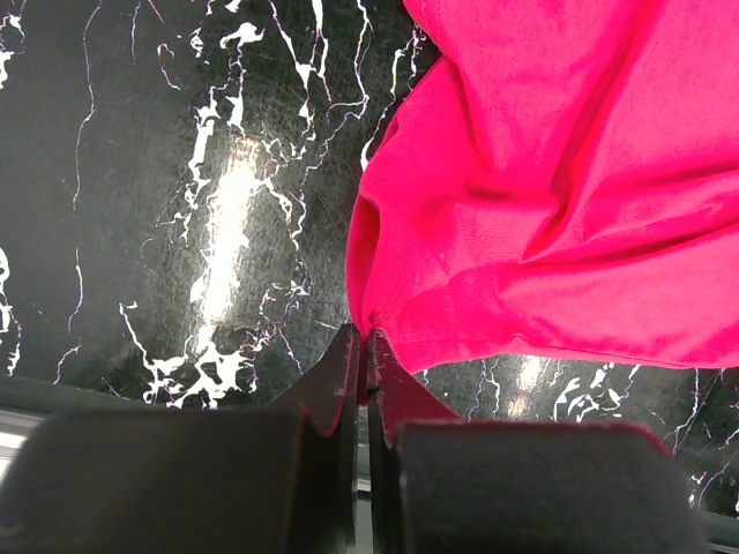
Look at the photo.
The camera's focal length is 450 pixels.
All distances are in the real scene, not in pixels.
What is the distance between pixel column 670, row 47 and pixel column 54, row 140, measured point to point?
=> Around 33.3 cm, point to point.
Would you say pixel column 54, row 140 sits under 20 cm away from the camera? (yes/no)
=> no
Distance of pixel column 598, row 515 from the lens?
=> Somewhere near 3.0 cm.
